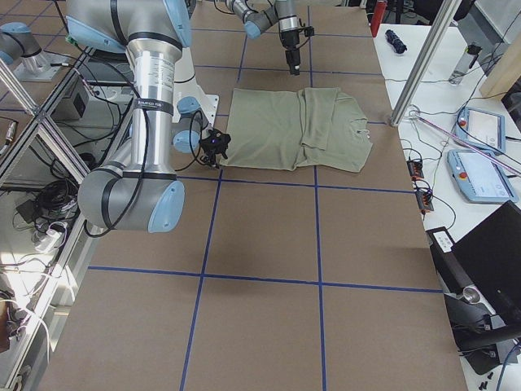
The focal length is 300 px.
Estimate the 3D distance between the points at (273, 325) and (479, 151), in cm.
127.0
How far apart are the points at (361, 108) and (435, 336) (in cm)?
103.6
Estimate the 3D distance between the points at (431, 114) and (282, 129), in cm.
86.6
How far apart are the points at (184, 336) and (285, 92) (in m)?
1.215
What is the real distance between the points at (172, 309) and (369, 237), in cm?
72.5
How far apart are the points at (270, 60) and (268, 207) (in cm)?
99.9
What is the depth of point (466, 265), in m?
0.975
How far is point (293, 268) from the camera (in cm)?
103.4
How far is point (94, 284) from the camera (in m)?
1.000
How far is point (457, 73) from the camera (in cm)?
180.2
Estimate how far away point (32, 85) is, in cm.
164.2
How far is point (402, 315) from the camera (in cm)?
94.8
